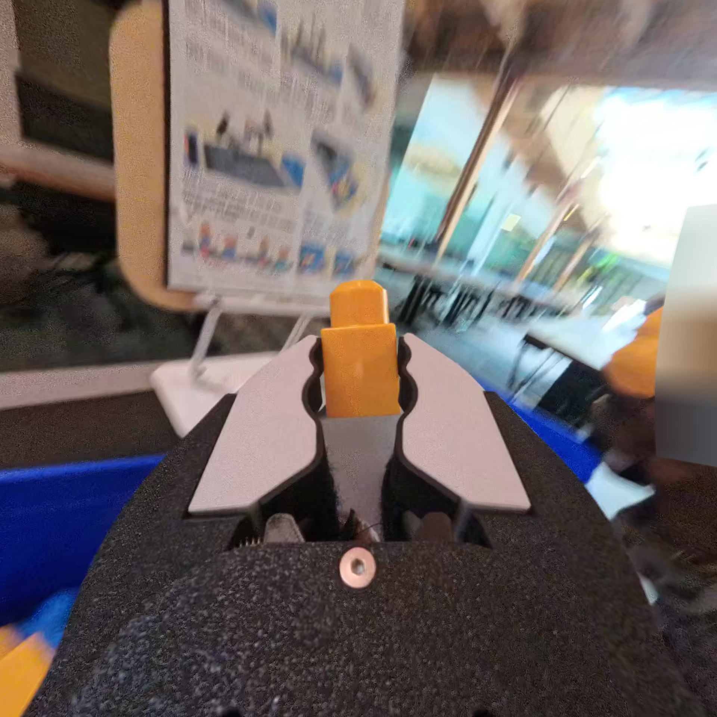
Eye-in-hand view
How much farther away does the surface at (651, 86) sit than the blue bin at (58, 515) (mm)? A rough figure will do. ~2796 mm
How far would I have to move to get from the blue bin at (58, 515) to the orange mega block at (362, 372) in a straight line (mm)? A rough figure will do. ~216 mm
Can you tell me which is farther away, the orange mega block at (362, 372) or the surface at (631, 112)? The surface at (631, 112)
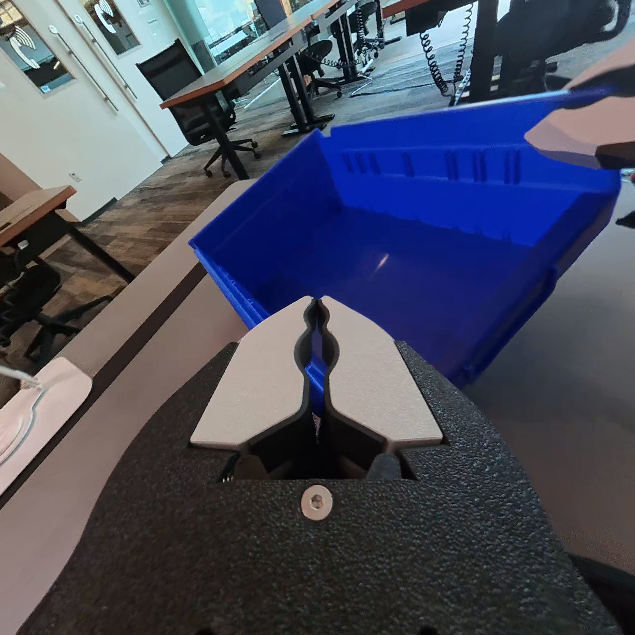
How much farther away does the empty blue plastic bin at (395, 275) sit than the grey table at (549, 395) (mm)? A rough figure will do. ~80 mm
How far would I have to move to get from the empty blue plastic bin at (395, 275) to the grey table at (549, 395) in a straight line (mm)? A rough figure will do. ~151 mm
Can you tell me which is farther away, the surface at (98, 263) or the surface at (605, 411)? The surface at (98, 263)
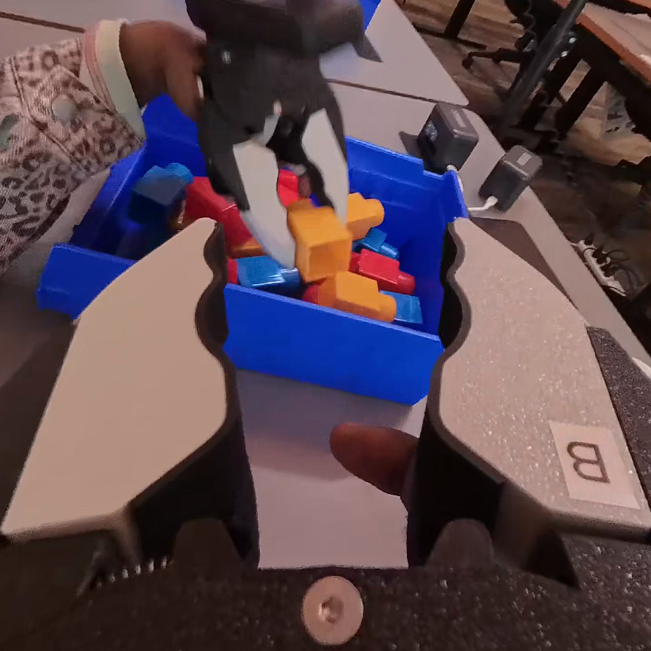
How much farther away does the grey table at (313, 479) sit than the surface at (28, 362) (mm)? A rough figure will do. ~283 mm
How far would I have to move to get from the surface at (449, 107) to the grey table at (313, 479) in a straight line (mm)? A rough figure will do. ~521 mm
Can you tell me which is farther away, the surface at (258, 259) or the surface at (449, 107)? The surface at (449, 107)
